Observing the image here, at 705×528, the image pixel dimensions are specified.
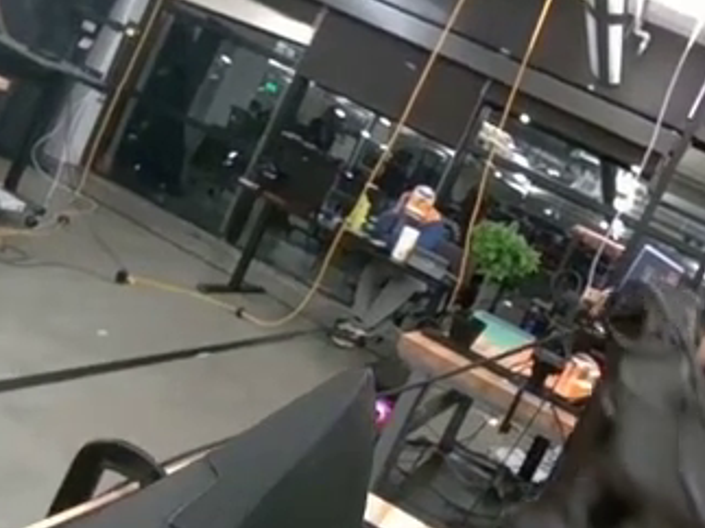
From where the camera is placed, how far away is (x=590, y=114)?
4.241m

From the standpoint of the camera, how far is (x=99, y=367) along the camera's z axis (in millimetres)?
2870

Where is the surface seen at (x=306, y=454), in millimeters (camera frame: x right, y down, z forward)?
(-5, 20, 77)

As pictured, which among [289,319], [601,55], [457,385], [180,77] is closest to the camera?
[457,385]

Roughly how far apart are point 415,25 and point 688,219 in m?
2.106

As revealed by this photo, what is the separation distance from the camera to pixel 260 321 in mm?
4066

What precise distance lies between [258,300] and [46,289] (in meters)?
1.274

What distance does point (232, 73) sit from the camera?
15.744ft

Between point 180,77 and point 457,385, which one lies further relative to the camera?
point 180,77

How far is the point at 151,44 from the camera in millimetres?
4960

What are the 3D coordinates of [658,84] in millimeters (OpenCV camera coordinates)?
(1886, -1119, 4130)

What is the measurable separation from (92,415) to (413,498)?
110.1cm

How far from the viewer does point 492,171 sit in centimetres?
438.7

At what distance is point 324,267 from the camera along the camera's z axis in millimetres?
4340

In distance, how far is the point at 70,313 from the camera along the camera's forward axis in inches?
128.59

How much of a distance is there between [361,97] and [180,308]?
1.765m

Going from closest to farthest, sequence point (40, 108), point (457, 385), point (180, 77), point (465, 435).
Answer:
point (457, 385) < point (465, 435) < point (40, 108) < point (180, 77)

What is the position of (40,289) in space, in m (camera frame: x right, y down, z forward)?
(-1.338, 0.113, 3.365)

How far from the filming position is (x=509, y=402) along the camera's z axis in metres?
1.877

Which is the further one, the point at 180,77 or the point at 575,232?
the point at 180,77

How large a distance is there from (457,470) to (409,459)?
0.190 meters

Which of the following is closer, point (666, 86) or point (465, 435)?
point (465, 435)

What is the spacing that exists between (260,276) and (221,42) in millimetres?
1571
